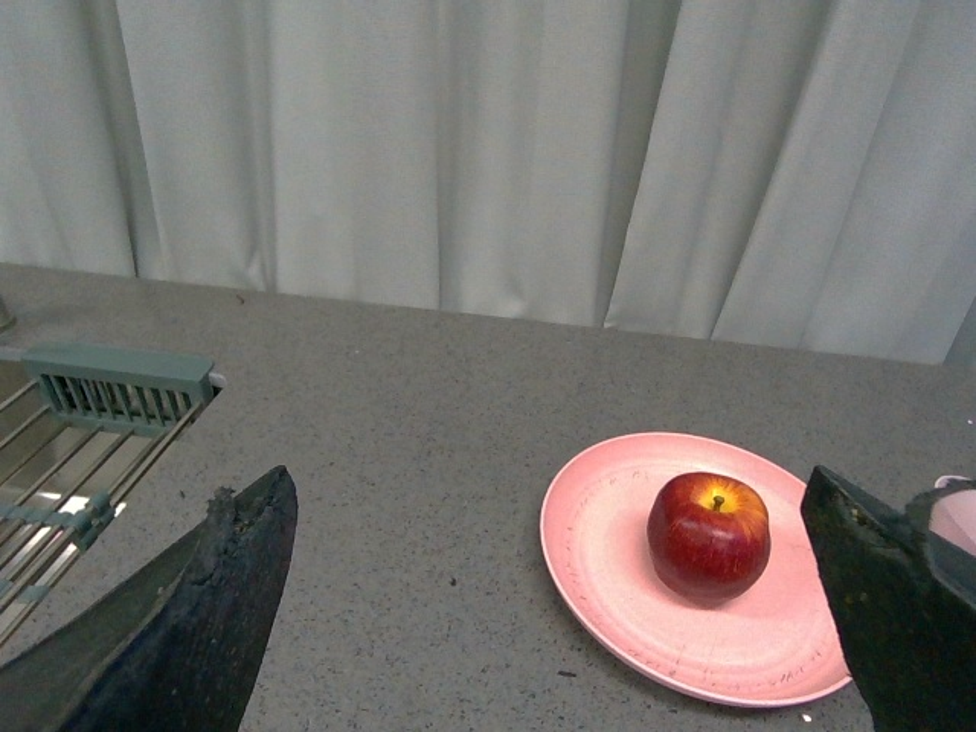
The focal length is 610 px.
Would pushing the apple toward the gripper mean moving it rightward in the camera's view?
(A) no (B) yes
(A)
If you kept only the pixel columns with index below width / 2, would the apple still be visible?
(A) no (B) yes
(A)
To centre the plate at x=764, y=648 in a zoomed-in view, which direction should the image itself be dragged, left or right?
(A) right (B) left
(B)
